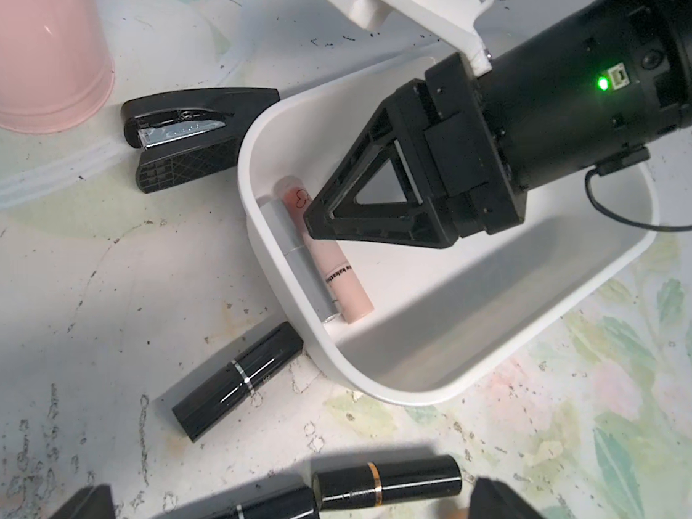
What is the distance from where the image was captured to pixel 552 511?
26.7 centimetres

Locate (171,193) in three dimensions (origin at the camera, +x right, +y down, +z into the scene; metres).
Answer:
(-0.113, -0.039, 0.251)

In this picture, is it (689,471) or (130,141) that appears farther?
(689,471)

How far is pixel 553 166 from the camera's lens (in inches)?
6.75

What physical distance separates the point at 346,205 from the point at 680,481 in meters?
0.285

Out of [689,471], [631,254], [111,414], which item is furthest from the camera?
[689,471]

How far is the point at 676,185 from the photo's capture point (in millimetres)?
406

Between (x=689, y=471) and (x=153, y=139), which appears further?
(x=689, y=471)

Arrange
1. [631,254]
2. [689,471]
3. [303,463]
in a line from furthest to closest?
[689,471] → [631,254] → [303,463]

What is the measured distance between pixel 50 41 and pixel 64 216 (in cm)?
8.9

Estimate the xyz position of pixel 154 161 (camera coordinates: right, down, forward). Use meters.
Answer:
(-0.111, -0.053, 0.224)

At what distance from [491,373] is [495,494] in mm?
206

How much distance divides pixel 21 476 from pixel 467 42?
273mm

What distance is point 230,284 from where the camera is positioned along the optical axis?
246 mm

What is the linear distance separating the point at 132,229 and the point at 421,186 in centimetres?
17.1

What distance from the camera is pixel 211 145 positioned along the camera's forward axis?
0.788 ft

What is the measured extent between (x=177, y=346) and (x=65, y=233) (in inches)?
3.59

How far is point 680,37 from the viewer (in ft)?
0.473

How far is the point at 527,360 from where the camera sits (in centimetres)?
29.5

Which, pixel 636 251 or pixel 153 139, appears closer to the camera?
pixel 153 139

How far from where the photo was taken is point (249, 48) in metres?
0.308

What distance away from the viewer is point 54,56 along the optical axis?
200 mm

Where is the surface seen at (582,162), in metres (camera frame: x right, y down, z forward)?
(0.088, -0.034, 0.171)
